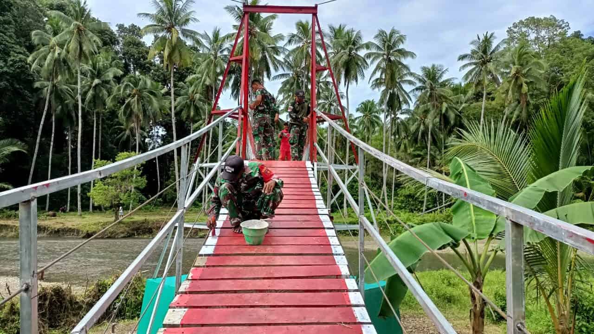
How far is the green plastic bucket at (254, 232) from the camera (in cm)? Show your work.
Edge pixels: (240, 225), (268, 225)
True size: about 27.4 cm
Size in the image = 268 - 240 = 28 px
Focal length: about 380 px
Distance from the camera = focal length * true size / size in the image = 380 * 27.4 / 28 = 371.9 cm
